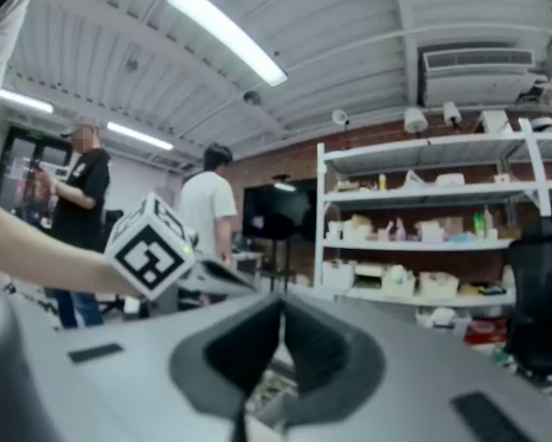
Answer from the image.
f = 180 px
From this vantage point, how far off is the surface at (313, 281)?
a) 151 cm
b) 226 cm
b
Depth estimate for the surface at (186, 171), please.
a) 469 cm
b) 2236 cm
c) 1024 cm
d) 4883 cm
a
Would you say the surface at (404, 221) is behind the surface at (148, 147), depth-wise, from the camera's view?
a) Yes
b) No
b
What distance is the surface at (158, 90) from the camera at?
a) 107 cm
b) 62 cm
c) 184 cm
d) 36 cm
c
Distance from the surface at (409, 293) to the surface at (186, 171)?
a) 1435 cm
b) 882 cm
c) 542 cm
c
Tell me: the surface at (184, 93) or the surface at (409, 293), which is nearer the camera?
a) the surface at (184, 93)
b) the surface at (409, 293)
b
